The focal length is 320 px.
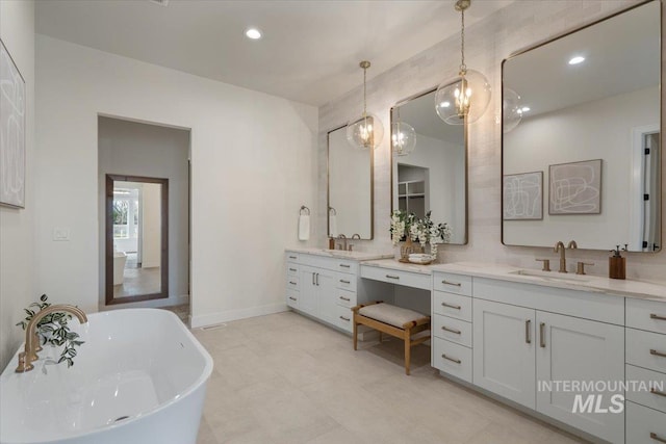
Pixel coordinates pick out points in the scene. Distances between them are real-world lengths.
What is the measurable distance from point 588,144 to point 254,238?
368 cm

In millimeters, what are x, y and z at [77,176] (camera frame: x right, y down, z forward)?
(-2562, -459, 3207)

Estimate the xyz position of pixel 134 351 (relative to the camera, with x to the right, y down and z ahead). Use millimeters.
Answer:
(-1640, 1076, 2646)

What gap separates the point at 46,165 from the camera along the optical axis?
3.05 meters

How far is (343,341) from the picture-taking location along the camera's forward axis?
136 inches

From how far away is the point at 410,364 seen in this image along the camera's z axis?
113 inches

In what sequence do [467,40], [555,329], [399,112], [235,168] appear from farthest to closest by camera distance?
[235,168] → [399,112] → [467,40] → [555,329]

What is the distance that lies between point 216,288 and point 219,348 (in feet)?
3.26

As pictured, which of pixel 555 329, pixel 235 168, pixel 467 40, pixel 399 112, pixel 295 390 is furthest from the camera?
pixel 235 168

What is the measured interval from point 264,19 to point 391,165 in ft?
6.35

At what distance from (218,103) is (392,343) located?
11.8ft

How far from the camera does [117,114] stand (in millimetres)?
3457

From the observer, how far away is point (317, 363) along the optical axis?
114 inches

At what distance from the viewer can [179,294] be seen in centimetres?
520

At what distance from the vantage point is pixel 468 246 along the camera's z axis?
2.94 m

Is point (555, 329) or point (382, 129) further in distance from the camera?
point (382, 129)

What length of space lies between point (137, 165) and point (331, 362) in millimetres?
4171

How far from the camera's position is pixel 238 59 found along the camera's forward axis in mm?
3572

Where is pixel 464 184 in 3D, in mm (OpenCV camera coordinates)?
(1216, -346, 2953)

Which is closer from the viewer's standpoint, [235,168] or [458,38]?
[458,38]

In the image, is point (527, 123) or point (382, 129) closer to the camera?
point (527, 123)

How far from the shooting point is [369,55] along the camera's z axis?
3.45 meters

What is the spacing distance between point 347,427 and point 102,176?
15.6 feet
